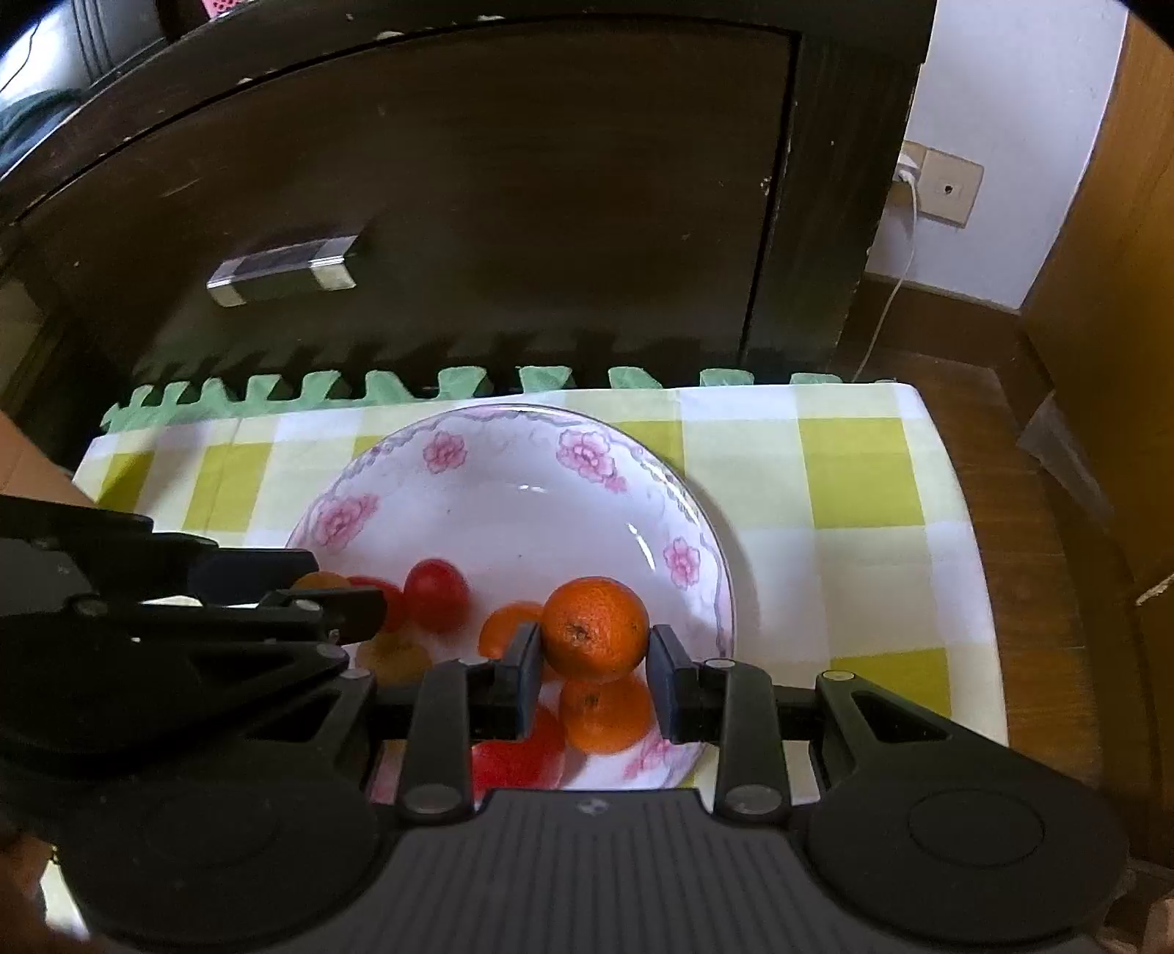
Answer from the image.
Dragging the socket at column 947, row 180 to the right in the image: away from the centre or toward the centre?
(1) toward the centre
(2) away from the centre
2
If this photo were mirrored by mistake, on which side of the socket at column 947, row 180 would the orange at column 593, row 621 appear, right or left?
(1) left
(2) right
2
Suppose a sound pulse were emitted from the camera. Which would it hit sooner, the socket at column 947, row 180 or the orange at column 593, row 621?
(1) the socket
(2) the orange
2
